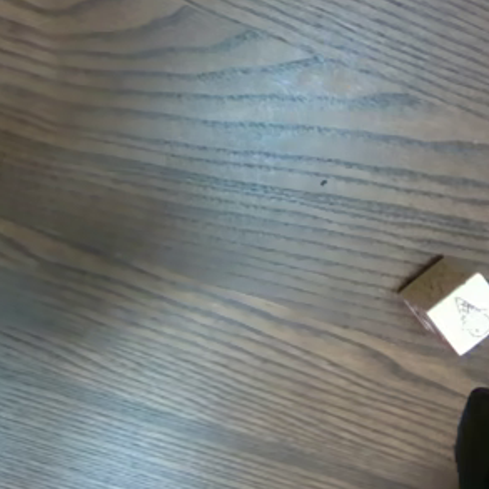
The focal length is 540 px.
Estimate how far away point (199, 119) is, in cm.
25.6
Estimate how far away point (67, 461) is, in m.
0.29
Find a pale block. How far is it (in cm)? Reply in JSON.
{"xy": [459, 309], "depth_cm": 24.9}
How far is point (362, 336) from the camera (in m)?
0.28
